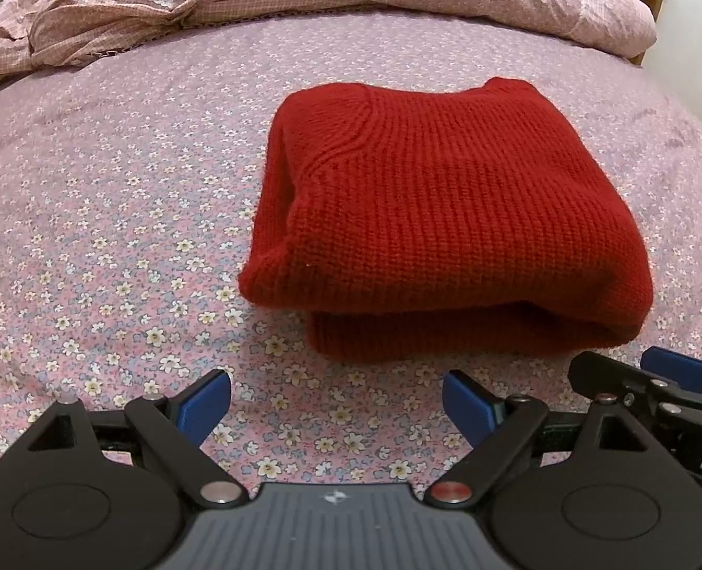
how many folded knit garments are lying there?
there's just one.
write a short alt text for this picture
a gripper with blue-padded fingers faces a folded red knit on a pink floral bed.
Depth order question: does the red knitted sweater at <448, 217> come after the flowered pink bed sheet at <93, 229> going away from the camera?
Nope
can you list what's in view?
a folded red knit, a floral sheet, some bunched-up pink bedding at the back, and black gripper parts with blue pads.
